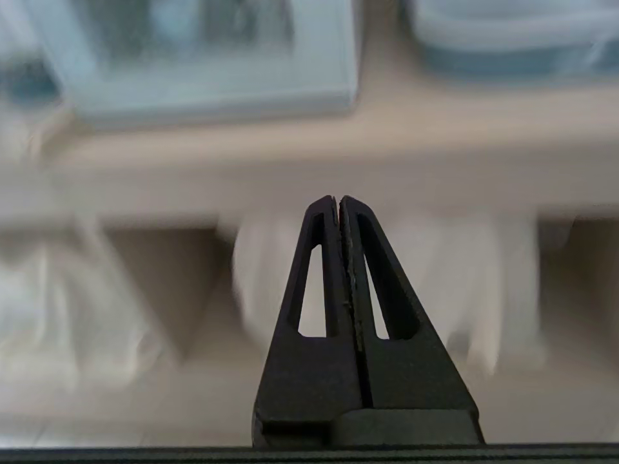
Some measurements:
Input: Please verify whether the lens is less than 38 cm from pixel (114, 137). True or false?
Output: False.
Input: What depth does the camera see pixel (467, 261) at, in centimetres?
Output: 66.7 cm from the camera.
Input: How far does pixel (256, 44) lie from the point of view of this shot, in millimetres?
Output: Pixel (256, 44) sits about 477 mm away.
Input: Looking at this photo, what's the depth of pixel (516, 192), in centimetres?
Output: 46.6 cm from the camera.
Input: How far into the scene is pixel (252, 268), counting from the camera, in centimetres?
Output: Close to 74.3 cm.
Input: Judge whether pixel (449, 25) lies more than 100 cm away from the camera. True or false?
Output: False.
